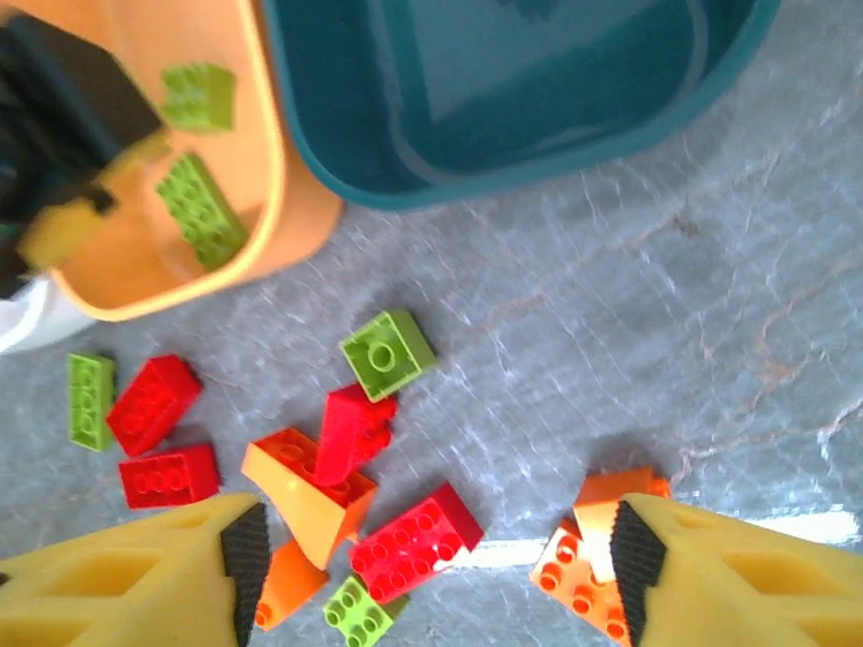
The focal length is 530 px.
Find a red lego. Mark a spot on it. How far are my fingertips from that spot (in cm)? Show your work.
Where the fingertips would meet: at (439, 517), depth ≈ 9.3 cm
Red lego: at (415, 539), depth ≈ 25.0 cm
Forward = object depth - fingertip depth = 25.0 - 9.3 = 15.7 cm
Right of the fingertips ≈ -1.0 cm
Down from the fingertips ≈ 7.0 cm
Distance = √(forward² + right² + down²) = √(15.7² + (-1.0)² + 7.0²) = 17.2 cm
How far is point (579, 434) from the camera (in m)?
0.232
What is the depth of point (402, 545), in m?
0.249
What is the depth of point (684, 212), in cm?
20.6
